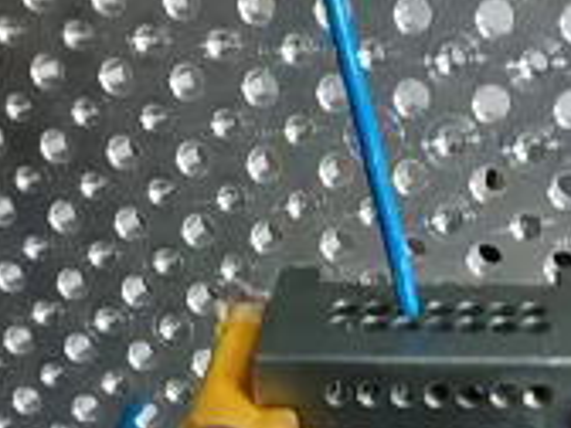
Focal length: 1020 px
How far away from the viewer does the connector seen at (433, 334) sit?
The connector seen at (433, 334) sits about 12.1 cm away.
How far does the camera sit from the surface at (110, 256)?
Somewhere near 30.6 cm.
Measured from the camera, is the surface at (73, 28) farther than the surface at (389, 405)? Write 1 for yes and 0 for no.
1
